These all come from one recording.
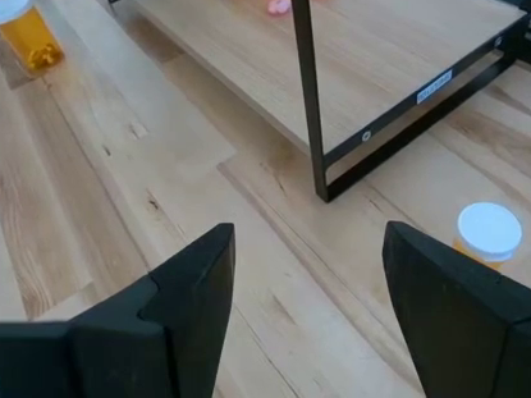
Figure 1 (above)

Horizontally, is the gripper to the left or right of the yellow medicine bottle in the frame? right
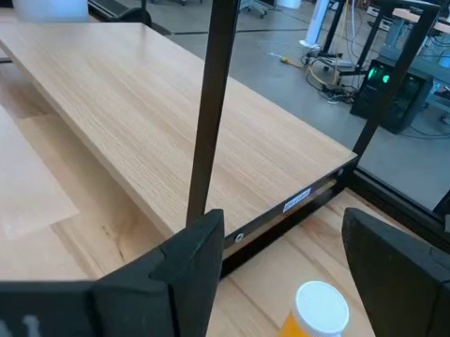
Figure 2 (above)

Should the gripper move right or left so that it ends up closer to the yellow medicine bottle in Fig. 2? right
